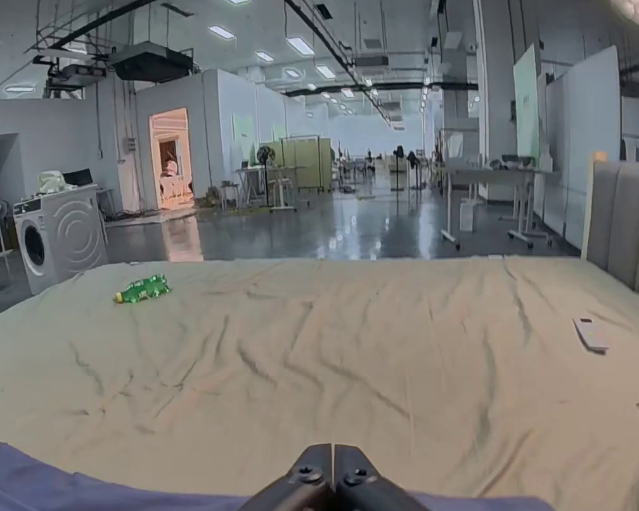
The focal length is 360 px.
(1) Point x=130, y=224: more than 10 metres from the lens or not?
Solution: no
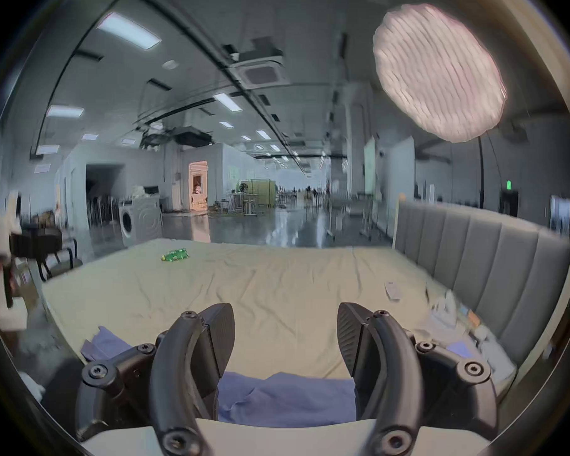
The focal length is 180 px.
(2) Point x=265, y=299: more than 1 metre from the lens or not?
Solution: no
